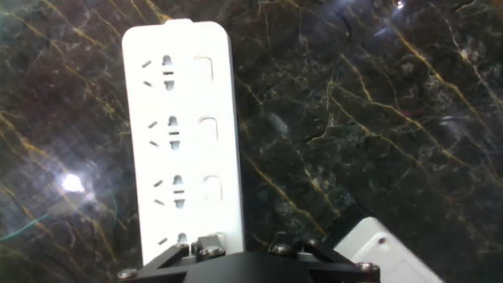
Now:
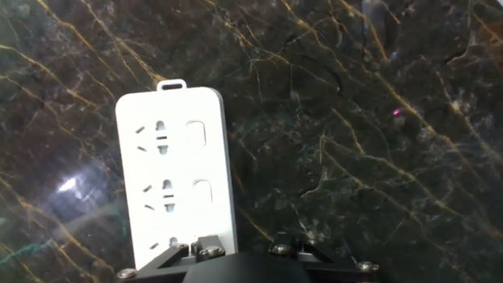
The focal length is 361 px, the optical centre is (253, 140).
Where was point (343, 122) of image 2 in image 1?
[351, 68]
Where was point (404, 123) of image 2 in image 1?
[412, 71]
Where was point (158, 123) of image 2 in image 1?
[165, 57]
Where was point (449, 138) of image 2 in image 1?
[457, 86]
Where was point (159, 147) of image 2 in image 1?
[165, 83]
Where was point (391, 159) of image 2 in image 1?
[398, 106]
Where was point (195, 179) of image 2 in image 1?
[201, 116]
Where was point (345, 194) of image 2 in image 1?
[351, 141]
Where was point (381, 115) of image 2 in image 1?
[389, 61]
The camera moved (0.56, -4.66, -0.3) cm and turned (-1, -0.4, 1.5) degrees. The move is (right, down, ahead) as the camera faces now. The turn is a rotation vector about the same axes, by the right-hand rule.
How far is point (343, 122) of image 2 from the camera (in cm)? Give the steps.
Match in image 1: (351, 68)
Lens distortion: small
Without the rotation = (351, 68) rotated by (1, 0.4, -1.5) degrees = (352, 59)
Shift in y = 59 − 122 = -63 px
Pixels from centre = 59 − 140 = -81 px
Depth = (focal length × move down − pixels from centre × move ahead) ÷ shift = (361 × (-4.66) − (-81) × (-0.3)) ÷ (-63) = (-1682.26 − 24.3) ÷ (-63) = -1706.56 ÷ (-63) = 27.1 cm
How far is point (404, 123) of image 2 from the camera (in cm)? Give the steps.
Match in image 1: (412, 71)
Lens distortion: small
Without the rotation = (412, 71) rotated by (1, 0.4, -1.5) degrees = (414, 60)
Shift in y = 60 − 123 = -63 px
Pixels from centre = 60 − 140 = -80 px
Depth = (focal length × move down − pixels from centre × move ahead) ÷ shift = (361 × (-4.66) − (-80) × (-0.3)) ÷ (-63) = (-1682.26 − 24) ÷ (-63) = -1706.26 ÷ (-63) = 27.1 cm
